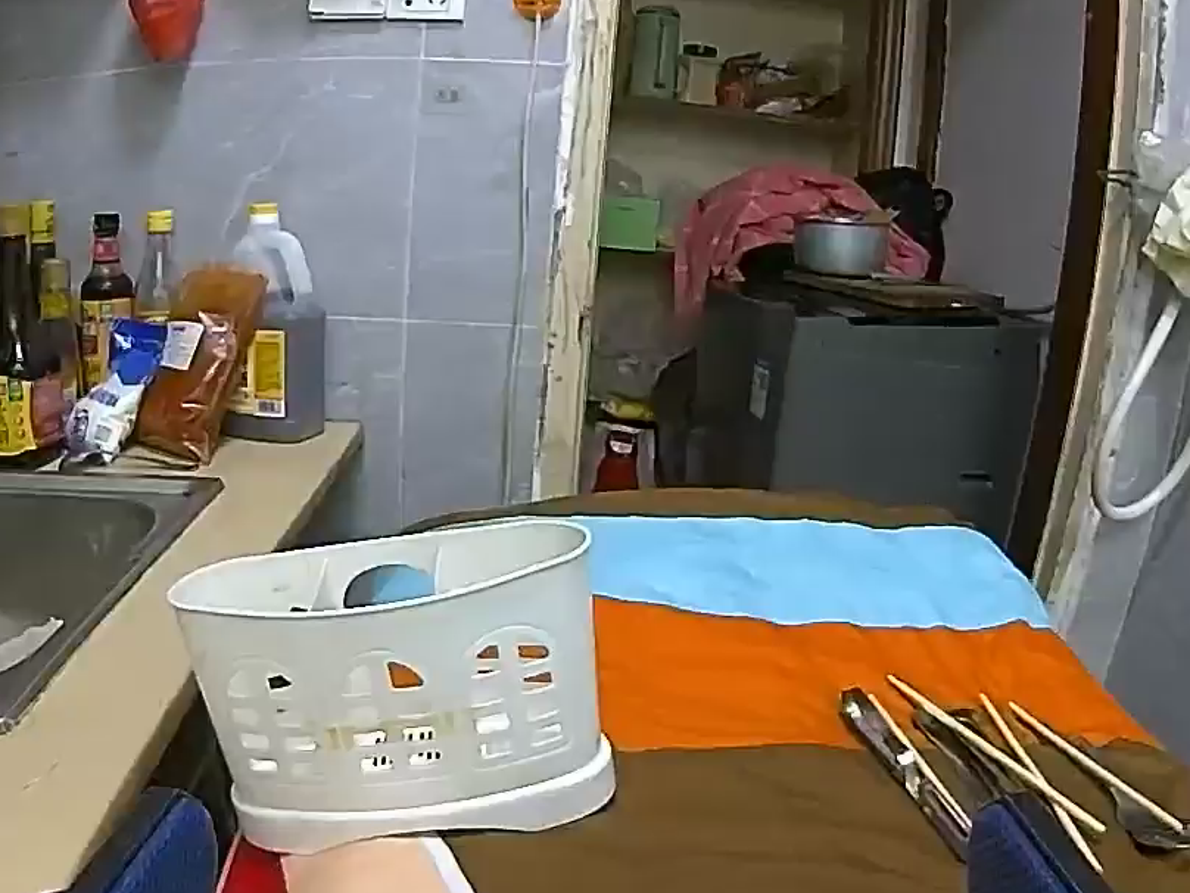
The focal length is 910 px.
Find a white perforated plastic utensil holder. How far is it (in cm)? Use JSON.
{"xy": [446, 709], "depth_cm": 37.3}
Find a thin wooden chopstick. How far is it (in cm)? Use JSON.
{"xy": [1061, 741], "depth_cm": 48.5}
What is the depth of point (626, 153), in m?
2.161
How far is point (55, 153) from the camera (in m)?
0.861
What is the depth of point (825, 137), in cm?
215.2
